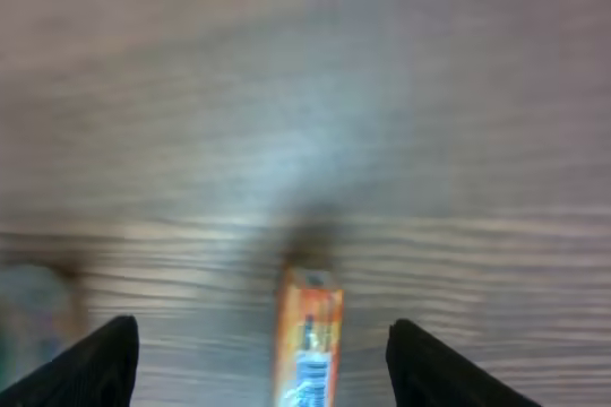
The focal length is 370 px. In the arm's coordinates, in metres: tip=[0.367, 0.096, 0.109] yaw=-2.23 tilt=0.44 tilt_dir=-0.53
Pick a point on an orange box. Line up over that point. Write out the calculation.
Orange box: pixel (310, 293)
Going straight down, the gripper lands at: (278, 265)
Error right in the picture ≈ 0.015 m
Error up in the picture ≈ -0.003 m
Picture right, in the arm's axes = (cos(yaw), sin(yaw)) = (cos(-2.23), sin(-2.23)) = (-0.612, -0.790)
Picture up, in the arm's axes = (-sin(yaw), cos(yaw)) = (0.790, -0.612)
Move = error right · picture right + error up · picture up = 0.015 · (-0.612, -0.790) + (-0.003) · (0.790, -0.612) = (-0.012, -0.010) m
New position = tip + move = (0.367, 0.096) + (-0.012, -0.010) = (0.355, 0.086) m
Length of the move = √((-0.012)² + (-0.010)²) = 0.016 m
Lined up to begin with (within 0.02 m)? 0.016 < 0.02, so yes
